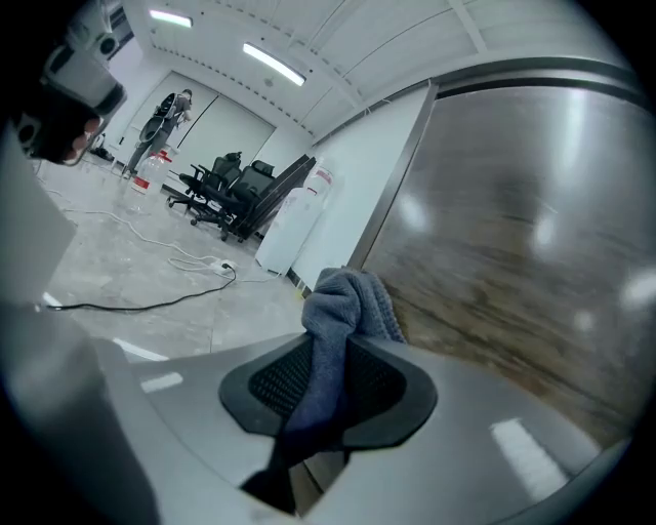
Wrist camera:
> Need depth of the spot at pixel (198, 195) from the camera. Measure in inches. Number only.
60.6
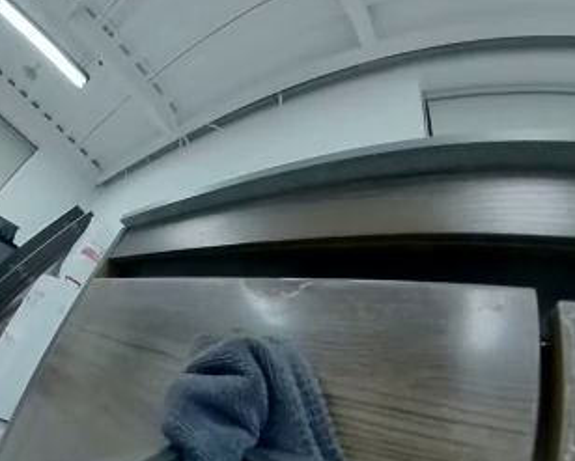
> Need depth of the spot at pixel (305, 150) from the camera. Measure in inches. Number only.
57.4
